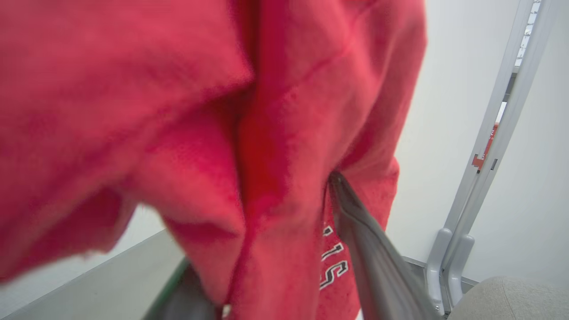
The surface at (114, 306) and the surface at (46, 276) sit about 19.8 cm from each other.
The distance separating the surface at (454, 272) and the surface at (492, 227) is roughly 19.2 cm.
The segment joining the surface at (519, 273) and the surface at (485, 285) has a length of 40.8 cm.
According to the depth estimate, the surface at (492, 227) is 64.6 cm from the camera.
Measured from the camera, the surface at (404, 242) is 78.0 cm away.
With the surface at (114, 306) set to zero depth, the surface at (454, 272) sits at 9.8 cm.
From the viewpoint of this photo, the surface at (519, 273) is 63.0 cm away.
